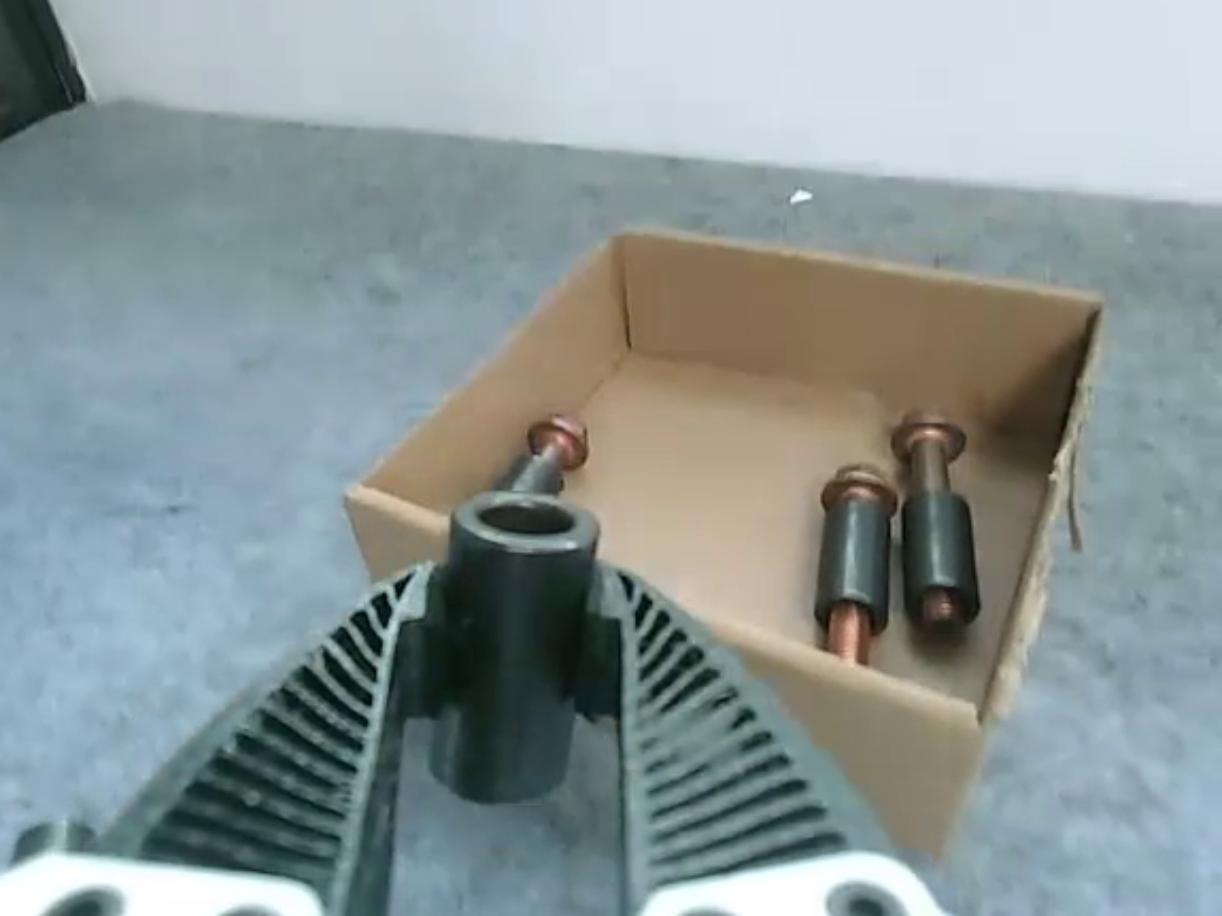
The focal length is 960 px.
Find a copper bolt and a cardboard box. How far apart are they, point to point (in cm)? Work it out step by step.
Copper bolt: pixel (557, 436), depth ≈ 30.7 cm
Cardboard box: pixel (727, 372), depth ≈ 34.6 cm
Gap across the image ≈ 6.5 cm
Depth gap = 34.6 − 30.7 = 3.9 cm
Total distance = √(gap across the image² + depth gap²) = √(6.5² + 3.9²) = 7.6 cm
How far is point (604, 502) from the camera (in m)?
0.30
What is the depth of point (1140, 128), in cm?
39.4
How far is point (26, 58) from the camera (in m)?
0.70
